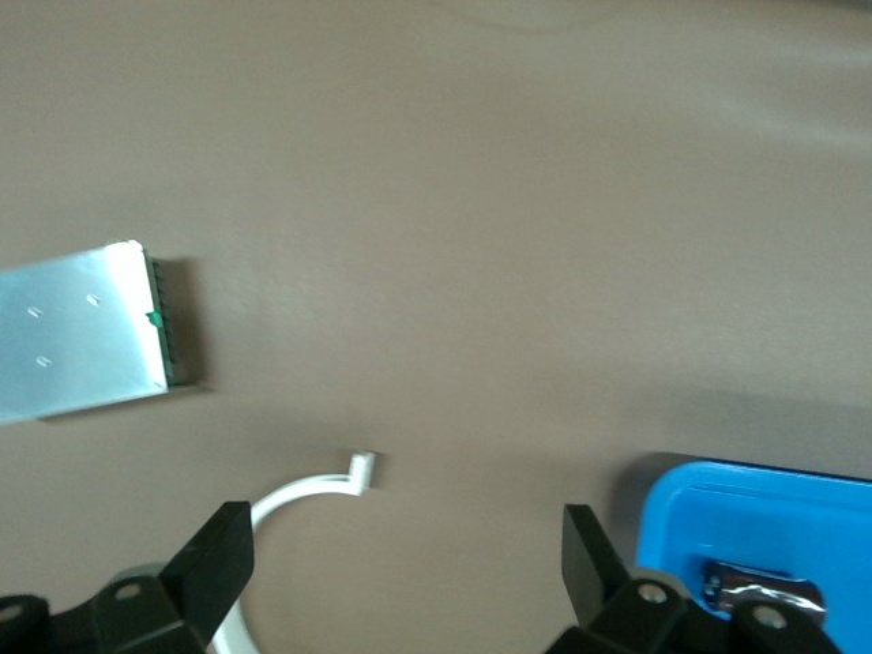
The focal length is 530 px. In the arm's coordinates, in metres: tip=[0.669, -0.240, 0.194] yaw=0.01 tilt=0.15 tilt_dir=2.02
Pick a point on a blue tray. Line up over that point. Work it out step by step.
Blue tray: at (800, 525)
Going straight down, the gripper lands at: (444, 436)
Error right in the picture ~ 0.231 m
Error up in the picture ~ -0.058 m
Picture right, in the arm's axes = (cos(yaw), sin(yaw)) = (cos(0.01), sin(0.01)) = (1.000, 0.010)
Picture up, in the arm's axes = (-sin(yaw), cos(yaw)) = (-0.010, 1.000)
Move = error right * picture right + error up * picture up = 0.231 * (1.000, 0.010) + (-0.058) * (-0.010, 1.000) = (0.232, -0.056) m
Target = tip + move = (0.669, -0.240) + (0.232, -0.056) = (0.901, -0.296) m
Distance to move = sqrt(0.232**2 + (-0.056)**2) = 0.239 m
Lined up before the move (within 0.02 m)? 0.239 >= 0.02, so no
